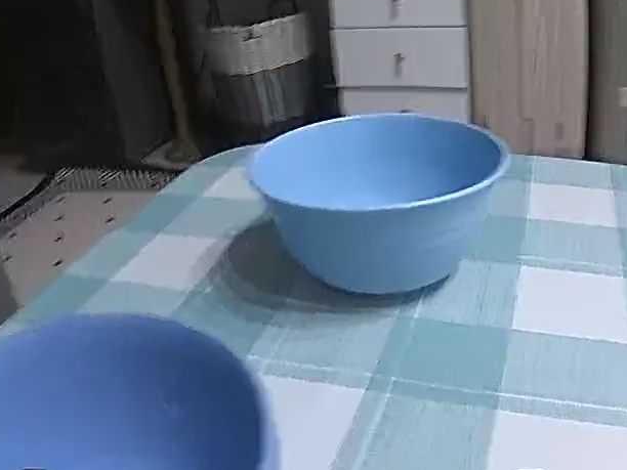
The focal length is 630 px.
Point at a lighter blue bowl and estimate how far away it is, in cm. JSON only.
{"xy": [347, 210], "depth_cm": 32.1}
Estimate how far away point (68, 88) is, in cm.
184.6
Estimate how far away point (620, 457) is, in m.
0.263
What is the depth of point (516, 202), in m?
0.485
